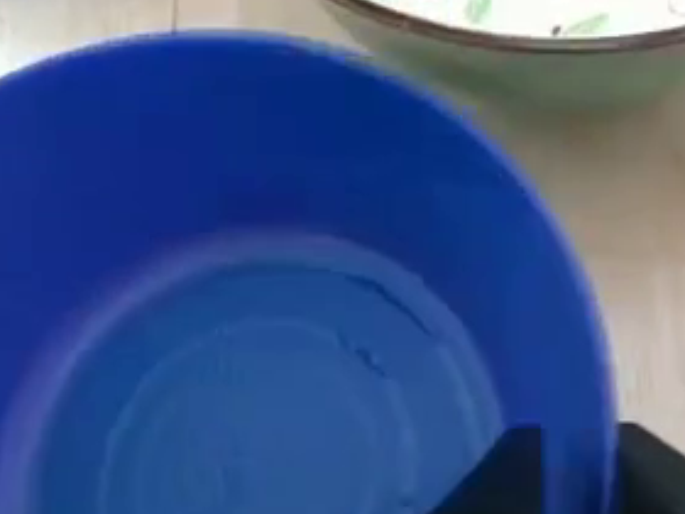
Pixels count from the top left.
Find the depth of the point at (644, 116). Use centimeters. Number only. 15.8
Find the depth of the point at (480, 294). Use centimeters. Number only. 12.2
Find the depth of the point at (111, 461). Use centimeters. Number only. 14.0
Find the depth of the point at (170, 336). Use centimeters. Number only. 14.5
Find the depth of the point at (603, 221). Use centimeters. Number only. 15.1
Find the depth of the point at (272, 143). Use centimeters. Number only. 12.9
